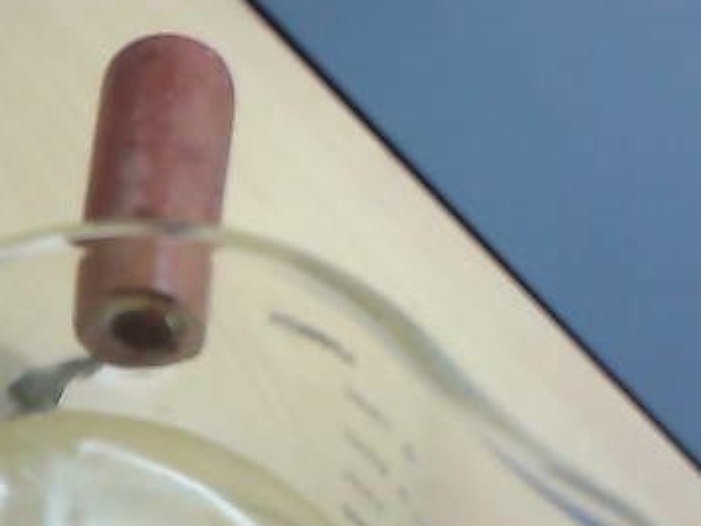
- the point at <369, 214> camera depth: 57.4 cm.
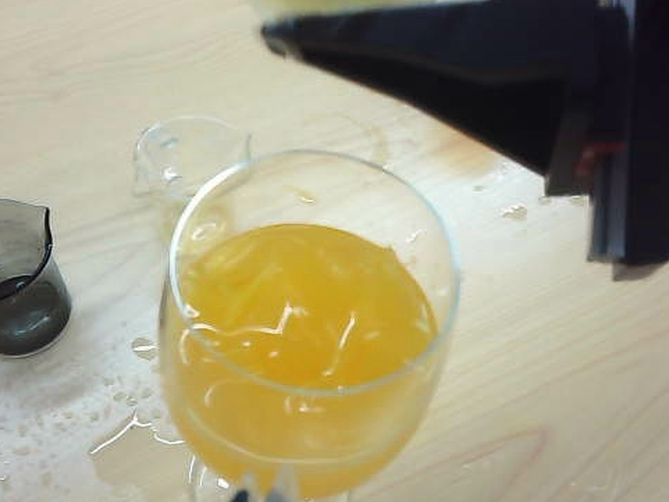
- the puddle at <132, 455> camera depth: 30.2 cm.
